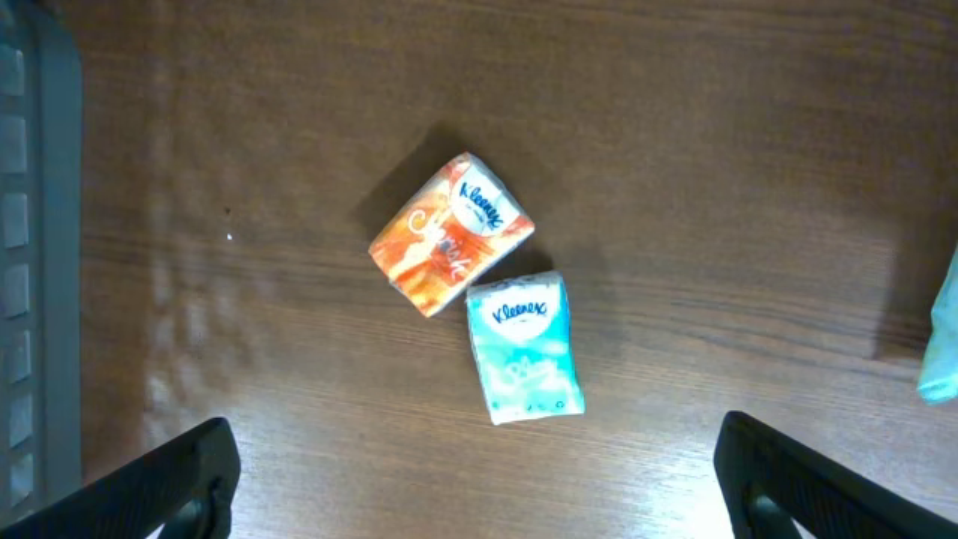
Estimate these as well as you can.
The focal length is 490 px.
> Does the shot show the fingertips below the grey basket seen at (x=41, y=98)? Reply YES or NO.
YES
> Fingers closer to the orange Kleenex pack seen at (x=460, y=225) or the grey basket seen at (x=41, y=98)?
the orange Kleenex pack
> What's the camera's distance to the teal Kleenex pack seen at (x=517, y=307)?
around 252 mm
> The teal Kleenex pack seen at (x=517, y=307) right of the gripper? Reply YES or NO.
YES
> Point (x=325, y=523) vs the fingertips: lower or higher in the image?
lower
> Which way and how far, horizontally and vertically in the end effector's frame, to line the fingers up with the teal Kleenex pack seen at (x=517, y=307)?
19 mm to the right and 56 mm down
